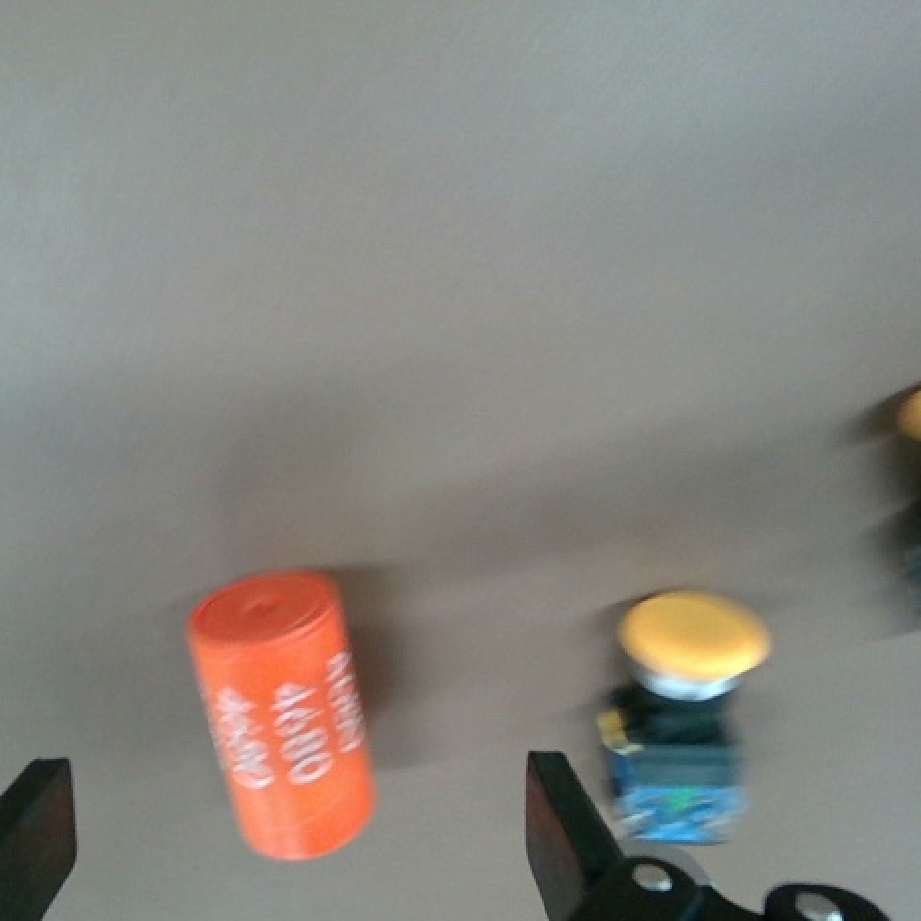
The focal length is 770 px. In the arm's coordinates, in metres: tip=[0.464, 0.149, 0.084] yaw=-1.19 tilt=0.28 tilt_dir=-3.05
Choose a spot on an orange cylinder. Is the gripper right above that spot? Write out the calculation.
Orange cylinder: at (269, 643)
Where the gripper would land: (334, 616)
Offset right in the image ~ -0.018 m
Offset up in the image ~ -0.001 m
Image right, in the arm's axes = (cos(yaw), sin(yaw)) = (cos(-1.19), sin(-1.19)) = (0.372, -0.928)
Image up, in the arm's axes = (-sin(yaw), cos(yaw)) = (0.928, 0.372)
Move = offset right * image right + offset up * image up = -0.018 * (0.372, -0.928) + (-0.001) * (0.928, 0.372) = (-0.008, 0.016) m
Goal = tip + move = (0.464, 0.149) + (-0.008, 0.016) = (0.456, 0.165) m
Distance to move = sqrt((-0.008)**2 + 0.016**2) = 0.018 m
Lined up (within 0.02 m)? 0.018 < 0.02, so yes
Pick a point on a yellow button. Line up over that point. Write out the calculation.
Yellow button: at (686, 633)
Where the gripper would land: (334, 616)
Offset right in the image ~ 0.104 m
Offset up in the image ~ -0.008 m
Image right, in the arm's axes = (cos(yaw), sin(yaw)) = (cos(-1.19), sin(-1.19)) = (0.372, -0.928)
Image up, in the arm's axes = (-sin(yaw), cos(yaw)) = (0.928, 0.372)
Move = offset right * image right + offset up * image up = 0.104 * (0.372, -0.928) + (-0.008) * (0.928, 0.372) = (0.031, -0.099) m
Goal = tip + move = (0.464, 0.149) + (0.031, -0.099) = (0.495, 0.050) m
Distance to move = sqrt(0.031**2 + (-0.099)**2) = 0.104 m
Lined up before the move (within 0.02 m)? 0.104 >= 0.02, so no
